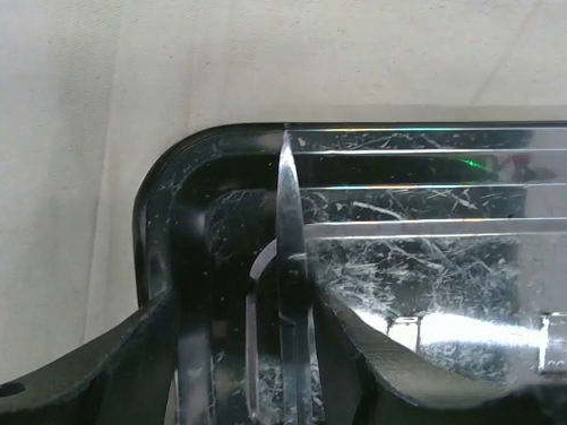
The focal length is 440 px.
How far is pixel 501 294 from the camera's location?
160mm

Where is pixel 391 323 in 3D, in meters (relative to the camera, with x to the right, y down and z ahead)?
(0.038, 0.039, 0.155)

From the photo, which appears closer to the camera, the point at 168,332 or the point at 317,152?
the point at 168,332

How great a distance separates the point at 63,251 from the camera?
151 millimetres

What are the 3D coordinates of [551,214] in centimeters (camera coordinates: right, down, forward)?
(9.6, 0.1, 16.0)

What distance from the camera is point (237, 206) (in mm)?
148

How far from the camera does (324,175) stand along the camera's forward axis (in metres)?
0.149

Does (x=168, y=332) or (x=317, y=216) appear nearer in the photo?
(x=168, y=332)

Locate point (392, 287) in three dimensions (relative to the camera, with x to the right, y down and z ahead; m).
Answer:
(0.038, 0.026, 0.155)

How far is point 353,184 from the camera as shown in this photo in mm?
151

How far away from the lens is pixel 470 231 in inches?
6.18

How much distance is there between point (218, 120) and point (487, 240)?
103mm

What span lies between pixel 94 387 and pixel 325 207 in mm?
97

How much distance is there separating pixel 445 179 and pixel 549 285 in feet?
0.188

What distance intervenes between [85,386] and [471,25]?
15.5 centimetres

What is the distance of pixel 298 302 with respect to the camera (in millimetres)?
150

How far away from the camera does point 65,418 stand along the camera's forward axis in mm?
58

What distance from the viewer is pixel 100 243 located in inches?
5.97

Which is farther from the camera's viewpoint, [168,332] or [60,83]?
[60,83]

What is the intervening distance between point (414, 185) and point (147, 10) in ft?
0.348

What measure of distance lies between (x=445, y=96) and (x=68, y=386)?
0.140m
